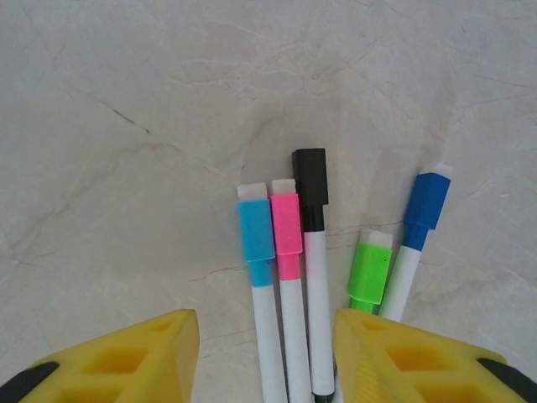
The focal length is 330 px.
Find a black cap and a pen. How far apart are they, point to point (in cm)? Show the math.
Black cap: at (308, 159), depth ≈ 13.7 cm
Pen: at (254, 206), depth ≈ 13.2 cm
Offset in the image plane ≈ 2.9 cm
Depth offset = 13.7 - 13.2 = 0.5 cm
Distance = √(offset in the image plane² + depth offset²) = √(2.9² + 0.5²) = 2.9 cm
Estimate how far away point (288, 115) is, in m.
0.147
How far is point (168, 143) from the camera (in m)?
0.138
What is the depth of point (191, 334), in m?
0.084
